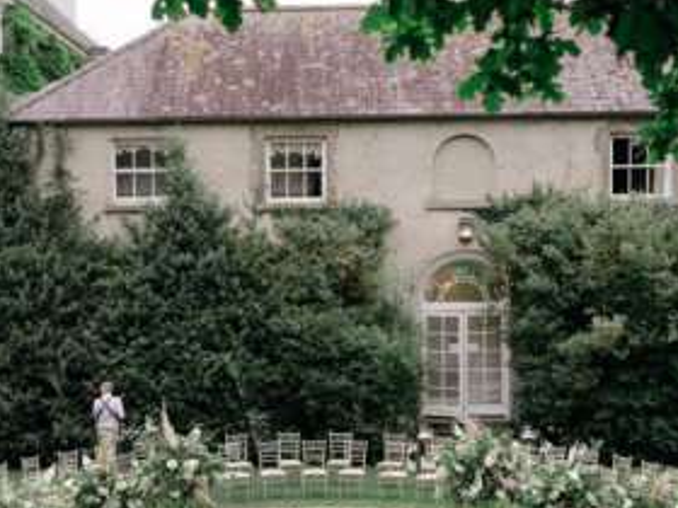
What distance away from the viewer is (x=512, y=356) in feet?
74.6

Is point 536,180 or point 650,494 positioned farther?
point 536,180

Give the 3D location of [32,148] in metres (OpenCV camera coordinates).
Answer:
(-5.87, -2.01, 22.75)

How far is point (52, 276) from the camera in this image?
21.8 meters

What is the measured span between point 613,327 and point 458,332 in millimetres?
3467

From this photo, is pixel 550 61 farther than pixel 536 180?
No

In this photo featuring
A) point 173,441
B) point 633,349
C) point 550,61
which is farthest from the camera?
point 633,349

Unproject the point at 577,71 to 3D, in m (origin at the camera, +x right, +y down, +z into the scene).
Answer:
(4.65, -3.56, 23.73)

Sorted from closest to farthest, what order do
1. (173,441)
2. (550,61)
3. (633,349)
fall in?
(550,61), (173,441), (633,349)

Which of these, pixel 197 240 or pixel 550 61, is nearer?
pixel 550 61

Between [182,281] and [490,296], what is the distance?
5.93 m

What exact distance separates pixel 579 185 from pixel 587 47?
3212 mm

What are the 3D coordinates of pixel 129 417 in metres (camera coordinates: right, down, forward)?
(-3.84, 2.99, 21.63)

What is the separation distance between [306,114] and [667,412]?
343 inches

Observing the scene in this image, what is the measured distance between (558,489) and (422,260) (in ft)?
38.4

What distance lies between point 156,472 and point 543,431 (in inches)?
492

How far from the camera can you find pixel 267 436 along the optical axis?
22.1 metres

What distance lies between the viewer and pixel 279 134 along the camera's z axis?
76.2 ft

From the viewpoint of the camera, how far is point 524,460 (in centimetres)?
1245

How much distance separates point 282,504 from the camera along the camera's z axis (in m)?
19.0

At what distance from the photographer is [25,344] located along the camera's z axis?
70.8 feet

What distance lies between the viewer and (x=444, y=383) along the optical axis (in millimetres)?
23532

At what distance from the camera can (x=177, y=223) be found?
21.9 m
